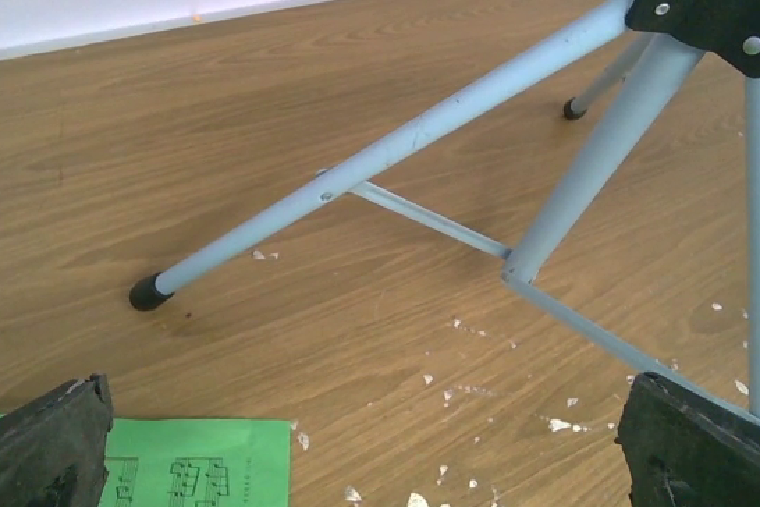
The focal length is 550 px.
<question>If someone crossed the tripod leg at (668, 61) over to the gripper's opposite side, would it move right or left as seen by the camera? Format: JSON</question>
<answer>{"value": "left"}</answer>
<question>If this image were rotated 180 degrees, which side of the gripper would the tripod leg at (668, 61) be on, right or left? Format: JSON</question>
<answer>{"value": "left"}</answer>
